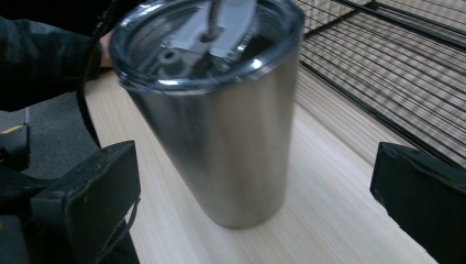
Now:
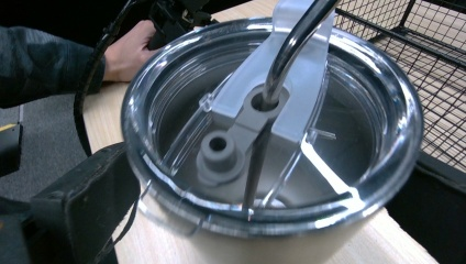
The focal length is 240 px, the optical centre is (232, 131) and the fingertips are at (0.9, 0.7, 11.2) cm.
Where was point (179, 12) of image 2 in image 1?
out of view
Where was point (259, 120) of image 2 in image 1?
[202, 47]
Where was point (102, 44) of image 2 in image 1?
[98, 31]
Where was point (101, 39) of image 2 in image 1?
[96, 26]
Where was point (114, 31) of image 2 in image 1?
[108, 19]
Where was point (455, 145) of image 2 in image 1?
[421, 104]
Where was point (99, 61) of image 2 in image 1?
[96, 47]
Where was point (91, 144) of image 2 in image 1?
[95, 124]
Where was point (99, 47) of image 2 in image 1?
[95, 34]
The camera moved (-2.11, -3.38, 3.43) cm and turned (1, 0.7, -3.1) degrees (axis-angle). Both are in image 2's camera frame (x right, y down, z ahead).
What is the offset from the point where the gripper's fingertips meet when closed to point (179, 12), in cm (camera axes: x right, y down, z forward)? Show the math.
Same point in image 1: out of view, so can't triangulate
Estimated depth ≈ 28.5 cm
Right of the camera ≈ -6.3 cm
Down from the camera ≈ -14.3 cm
Offset = (right, down, depth) - fingertips = (-6.3, -14.3, 28.5) - (0.9, 0.7, 11.2) = (-7.2, -15.0, 17.3) cm
Is that point where the fingertips would close? no
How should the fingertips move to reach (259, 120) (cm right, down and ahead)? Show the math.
Same point in image 1: (202, 47)
Lens distortion: small
With the camera's turn undone = (202, 47) rotated by (-1, -0.7, 3.1) degrees = (204, 50)
Disparity in y = 50 - 120 = -70 px
Pixels from centre = 50 - 131 = -81 px
Depth = (focal length × move down - pixels from centre × move ahead) / disparity = (240 × (-3.38) - (-81) × 3.43) / (-70) = (-811.2 - (-277.83)) / (-70) = -533.37 / (-70) = 7.6 cm
Right of the camera = (x - centre x) × depth / focal length = (259 - 232) × 7.6 / 240 = 0.9 cm
Down from the camera = (y - centre y) × depth / focal length = (120 - 131) × 7.6 / 240 = -0.3 cm
Offset = (right, down, depth) - fingertips = (0.9, -0.3, 7.6) - (0.9, 0.7, 11.2) = (0.0, -1.0, -3.6) cm
Is that point where the fingertips would close? no
